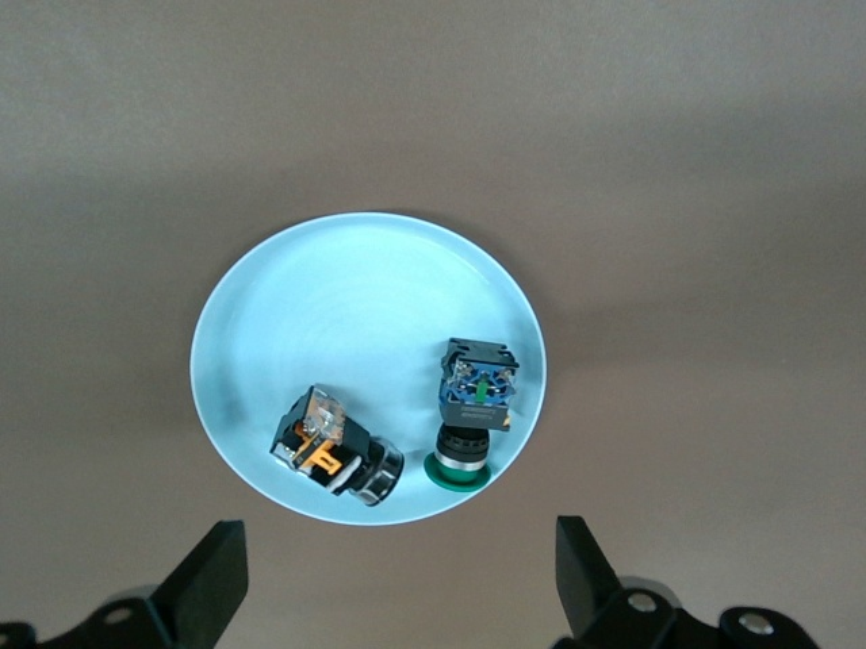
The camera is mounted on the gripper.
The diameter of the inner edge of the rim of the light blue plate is 177 mm.
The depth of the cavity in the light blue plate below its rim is 18 mm.
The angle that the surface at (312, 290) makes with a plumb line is 87 deg.
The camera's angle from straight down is 22 deg.
